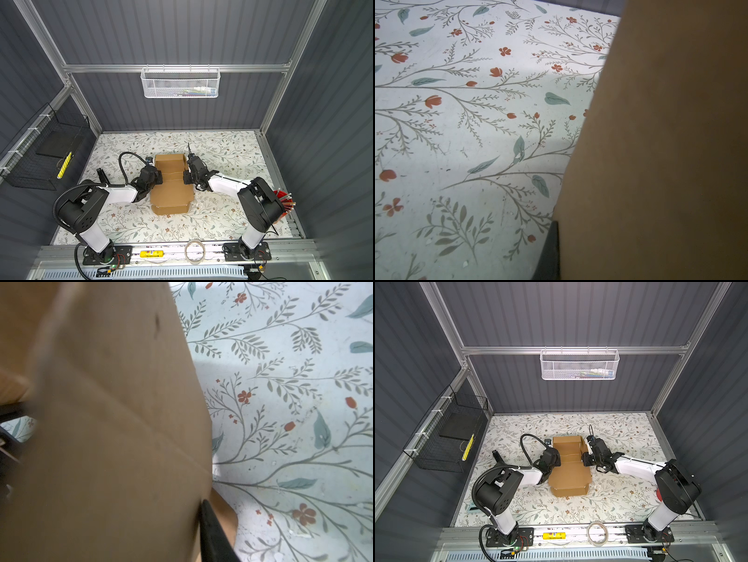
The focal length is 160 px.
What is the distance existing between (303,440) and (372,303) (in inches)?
5.18

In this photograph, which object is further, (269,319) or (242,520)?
(269,319)

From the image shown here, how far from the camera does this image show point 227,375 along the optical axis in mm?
171

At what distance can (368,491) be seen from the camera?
0.122 metres

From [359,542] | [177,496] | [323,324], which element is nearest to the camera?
[177,496]

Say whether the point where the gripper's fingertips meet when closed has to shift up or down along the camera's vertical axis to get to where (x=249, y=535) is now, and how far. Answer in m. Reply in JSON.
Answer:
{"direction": "down", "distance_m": 0.045}

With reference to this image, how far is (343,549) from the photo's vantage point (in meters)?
0.120

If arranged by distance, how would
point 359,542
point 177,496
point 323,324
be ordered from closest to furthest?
point 177,496
point 359,542
point 323,324

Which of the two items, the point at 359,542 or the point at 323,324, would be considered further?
the point at 323,324

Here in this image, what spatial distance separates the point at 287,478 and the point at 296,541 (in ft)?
0.149

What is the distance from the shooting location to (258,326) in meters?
0.170

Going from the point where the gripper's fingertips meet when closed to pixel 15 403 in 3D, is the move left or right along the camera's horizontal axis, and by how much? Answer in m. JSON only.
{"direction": "left", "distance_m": 0.146}

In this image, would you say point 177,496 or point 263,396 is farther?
point 263,396

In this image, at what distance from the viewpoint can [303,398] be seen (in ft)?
0.475

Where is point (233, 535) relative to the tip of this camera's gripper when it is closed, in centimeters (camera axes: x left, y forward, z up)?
(-4.3, 4.4, -4.4)

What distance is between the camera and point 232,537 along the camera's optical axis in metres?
0.139

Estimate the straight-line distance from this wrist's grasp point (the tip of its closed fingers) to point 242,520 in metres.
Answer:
0.078

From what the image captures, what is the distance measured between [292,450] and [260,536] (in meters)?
0.075

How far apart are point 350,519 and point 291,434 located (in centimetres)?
6.9

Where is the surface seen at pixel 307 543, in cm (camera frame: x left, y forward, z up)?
(-9.6, 12.7, -9.0)

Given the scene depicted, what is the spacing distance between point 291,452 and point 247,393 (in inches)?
2.58

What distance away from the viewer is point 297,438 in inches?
5.56

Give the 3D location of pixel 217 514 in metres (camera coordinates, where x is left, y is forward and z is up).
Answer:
(-0.027, 0.139, -0.075)

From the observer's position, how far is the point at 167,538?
65mm

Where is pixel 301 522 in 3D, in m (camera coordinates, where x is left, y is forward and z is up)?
(-0.094, 0.131, -0.077)

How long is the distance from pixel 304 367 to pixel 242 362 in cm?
5.7

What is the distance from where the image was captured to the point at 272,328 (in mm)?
165
